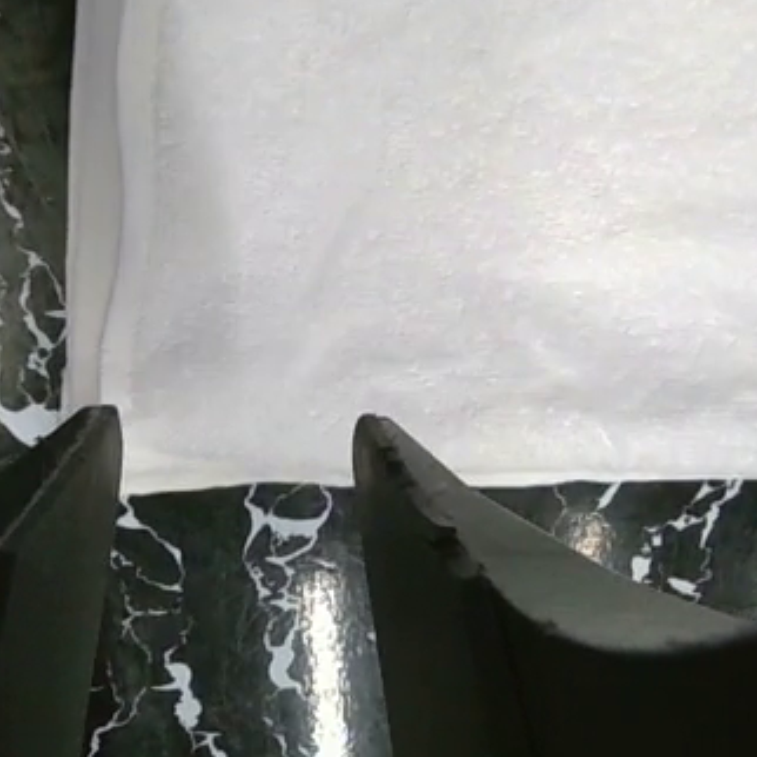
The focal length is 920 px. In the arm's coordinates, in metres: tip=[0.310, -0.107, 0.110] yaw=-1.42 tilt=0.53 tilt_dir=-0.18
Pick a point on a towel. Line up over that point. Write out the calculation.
Towel: pixel (544, 116)
Going straight down, the gripper lands at: (173, 262)
Offset right in the image ≈ 0.096 m
Offset up in the image ≈ 0.036 m
Image right, in the arm's axes = (cos(yaw), sin(yaw)) = (cos(-1.42), sin(-1.42)) = (0.150, -0.989)
Image up, in the arm's axes = (-sin(yaw), cos(yaw)) = (0.989, 0.150)
Move = offset right × image right + offset up × image up = 0.096 × (0.150, -0.989) + 0.036 × (0.989, 0.150) = (0.050, -0.090) m
Goal = tip + move = (0.310, -0.107) + (0.050, -0.090) = (0.360, -0.197) m
Length of the move = √(0.050² + (-0.090)²) = 0.103 m
Lined up to begin with (within 0.02 m)? 0.103 ≥ 0.02, so no
